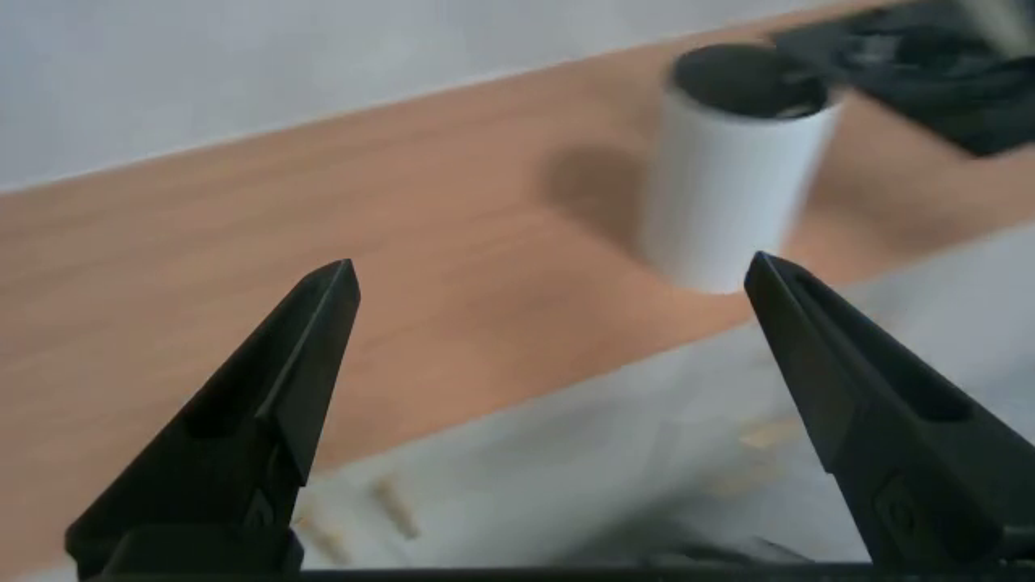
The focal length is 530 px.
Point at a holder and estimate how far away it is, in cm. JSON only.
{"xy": [730, 162], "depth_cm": 41.8}
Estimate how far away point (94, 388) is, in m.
0.493
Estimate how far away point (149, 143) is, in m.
0.762
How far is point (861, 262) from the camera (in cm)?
55.5
